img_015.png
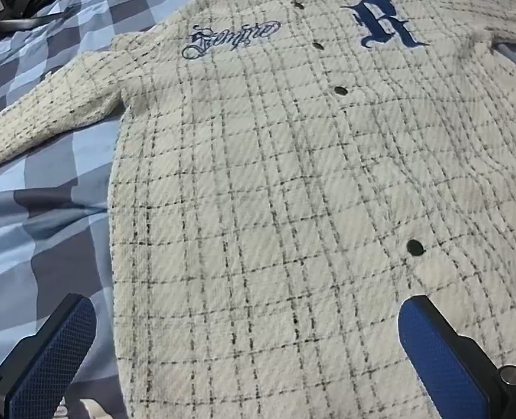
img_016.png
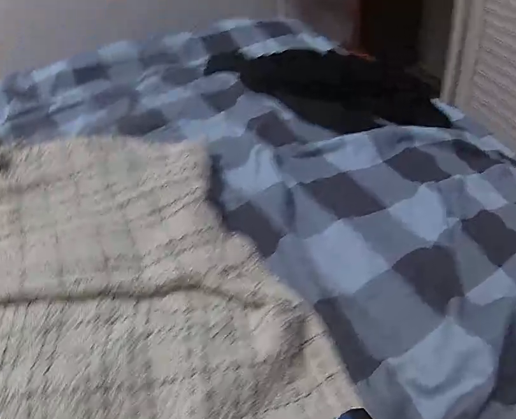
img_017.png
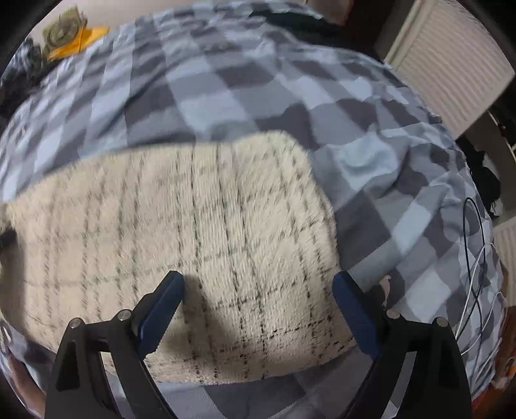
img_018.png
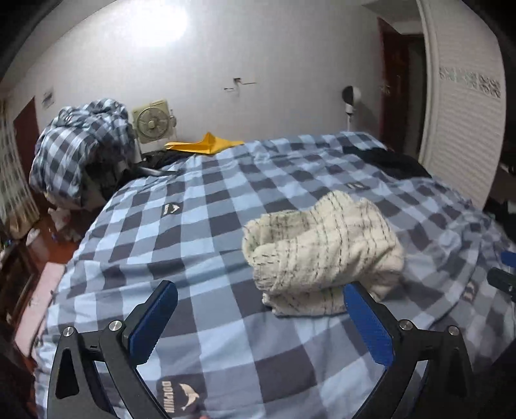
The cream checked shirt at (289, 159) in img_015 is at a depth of 344 mm.
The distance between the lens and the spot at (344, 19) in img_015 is 472 mm.
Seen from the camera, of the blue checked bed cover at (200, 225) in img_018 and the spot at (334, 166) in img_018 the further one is the spot at (334, 166) in img_018.
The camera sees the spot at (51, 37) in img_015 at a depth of 641 mm.
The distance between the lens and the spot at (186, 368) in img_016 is 240 mm.
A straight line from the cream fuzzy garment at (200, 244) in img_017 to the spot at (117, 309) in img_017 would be 83 mm long.
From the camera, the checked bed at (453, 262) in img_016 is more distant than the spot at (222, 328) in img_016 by 89 mm.
